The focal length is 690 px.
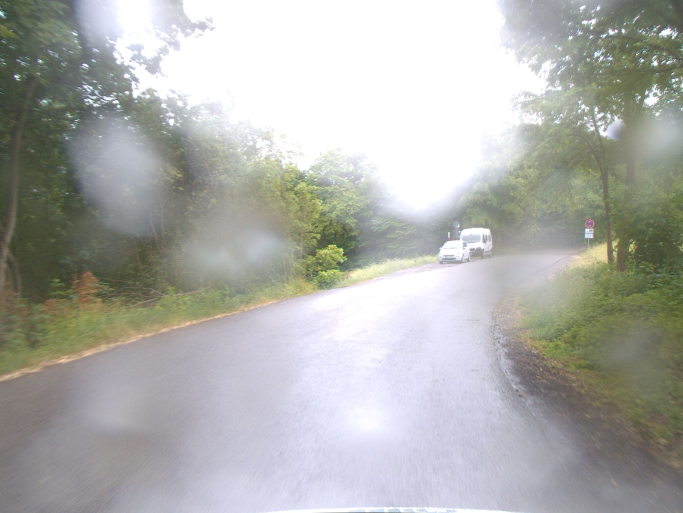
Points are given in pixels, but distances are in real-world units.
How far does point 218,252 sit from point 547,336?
15.7 meters

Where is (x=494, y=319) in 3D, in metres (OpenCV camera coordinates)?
(3.41, 1.33, 15.23)

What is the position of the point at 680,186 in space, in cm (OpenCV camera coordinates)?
(705, -138, 1410)

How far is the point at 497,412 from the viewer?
22.3ft

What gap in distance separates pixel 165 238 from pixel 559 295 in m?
15.6

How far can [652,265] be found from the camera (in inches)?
572

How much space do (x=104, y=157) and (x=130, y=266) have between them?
5969 mm

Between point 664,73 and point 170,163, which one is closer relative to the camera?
point 664,73

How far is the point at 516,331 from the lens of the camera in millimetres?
13281

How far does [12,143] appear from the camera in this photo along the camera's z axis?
19.7 m

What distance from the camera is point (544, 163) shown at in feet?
72.5

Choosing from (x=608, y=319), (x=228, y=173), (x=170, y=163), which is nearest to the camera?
(x=608, y=319)

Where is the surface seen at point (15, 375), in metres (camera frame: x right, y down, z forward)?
(-3.87, 1.35, 8.34)

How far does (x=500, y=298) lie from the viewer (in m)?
20.2

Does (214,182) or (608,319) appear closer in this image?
(608,319)

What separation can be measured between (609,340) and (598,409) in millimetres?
3637

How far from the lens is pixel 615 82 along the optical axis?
10.6m

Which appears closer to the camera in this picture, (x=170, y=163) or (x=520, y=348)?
(x=520, y=348)

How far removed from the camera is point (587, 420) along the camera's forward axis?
652cm

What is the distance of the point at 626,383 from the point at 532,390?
4.82ft

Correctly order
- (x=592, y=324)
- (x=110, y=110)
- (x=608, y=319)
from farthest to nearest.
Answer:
1. (x=110, y=110)
2. (x=608, y=319)
3. (x=592, y=324)

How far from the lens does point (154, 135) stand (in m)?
23.4

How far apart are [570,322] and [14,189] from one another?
16.5m
